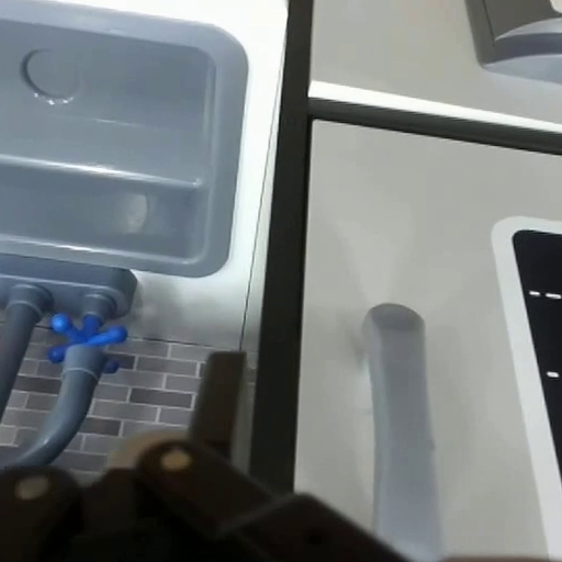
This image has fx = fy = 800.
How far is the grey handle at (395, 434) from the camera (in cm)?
21.4
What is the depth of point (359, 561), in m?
0.088
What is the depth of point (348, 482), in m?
0.237
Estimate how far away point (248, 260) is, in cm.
54.4
